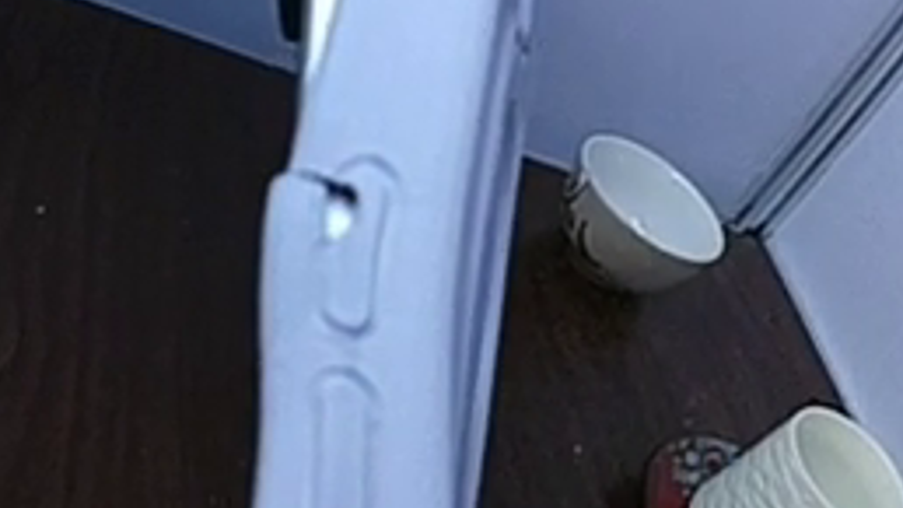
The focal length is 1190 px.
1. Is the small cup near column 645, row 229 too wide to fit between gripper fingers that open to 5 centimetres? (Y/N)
Y.
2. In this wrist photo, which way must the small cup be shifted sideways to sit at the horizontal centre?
Left.
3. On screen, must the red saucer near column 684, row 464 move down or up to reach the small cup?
Up.
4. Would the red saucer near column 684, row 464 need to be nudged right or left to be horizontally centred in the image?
Left.
